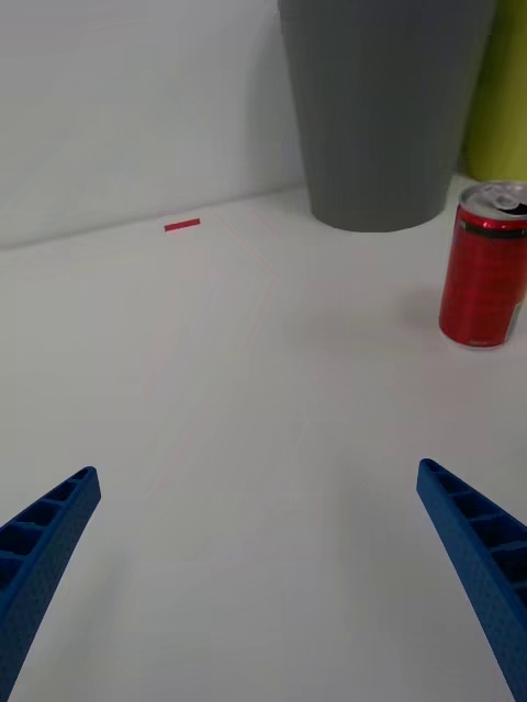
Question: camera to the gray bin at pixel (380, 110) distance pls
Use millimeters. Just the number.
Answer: 374

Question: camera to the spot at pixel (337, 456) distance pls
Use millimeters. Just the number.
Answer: 246

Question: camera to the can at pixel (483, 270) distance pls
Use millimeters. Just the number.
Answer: 266

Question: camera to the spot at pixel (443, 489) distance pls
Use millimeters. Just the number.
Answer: 126

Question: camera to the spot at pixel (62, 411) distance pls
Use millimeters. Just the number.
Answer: 309

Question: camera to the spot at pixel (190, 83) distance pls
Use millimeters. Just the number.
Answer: 486

